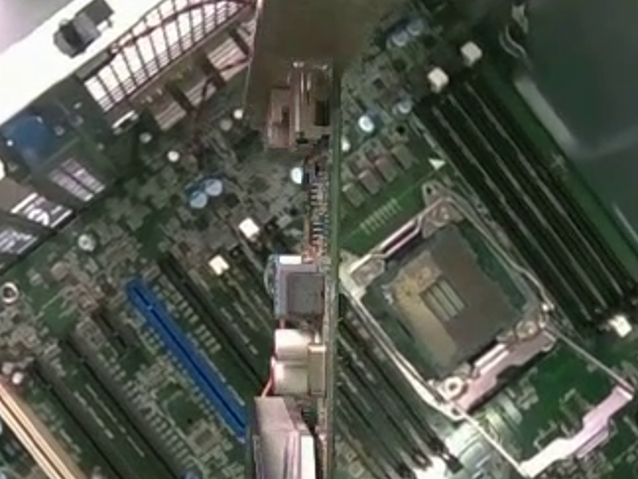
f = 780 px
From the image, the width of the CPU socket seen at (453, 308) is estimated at 0.08 metres.
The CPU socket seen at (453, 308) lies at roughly 0.38 metres from the camera.
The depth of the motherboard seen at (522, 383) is 0.38 metres.
